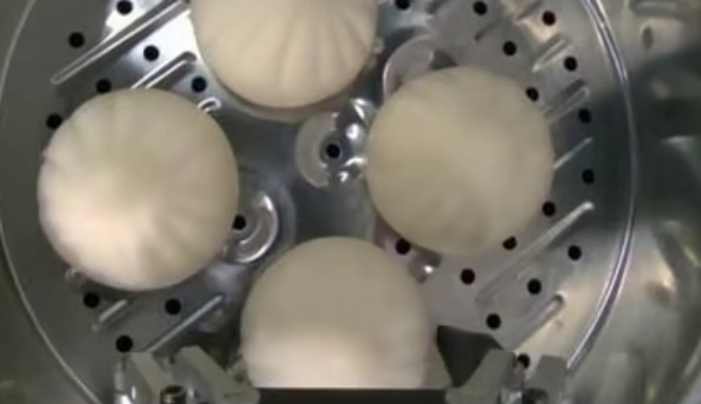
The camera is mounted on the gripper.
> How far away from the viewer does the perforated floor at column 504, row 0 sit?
25.1 centimetres
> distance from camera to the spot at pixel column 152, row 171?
19.0 centimetres
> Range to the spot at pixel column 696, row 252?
20.6 centimetres
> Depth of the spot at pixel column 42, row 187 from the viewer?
19.2 centimetres
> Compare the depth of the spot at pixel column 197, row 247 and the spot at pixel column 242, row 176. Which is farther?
The spot at pixel column 242, row 176
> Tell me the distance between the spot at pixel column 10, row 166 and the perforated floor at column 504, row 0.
22.4 centimetres
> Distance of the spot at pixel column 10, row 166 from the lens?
21.2 centimetres
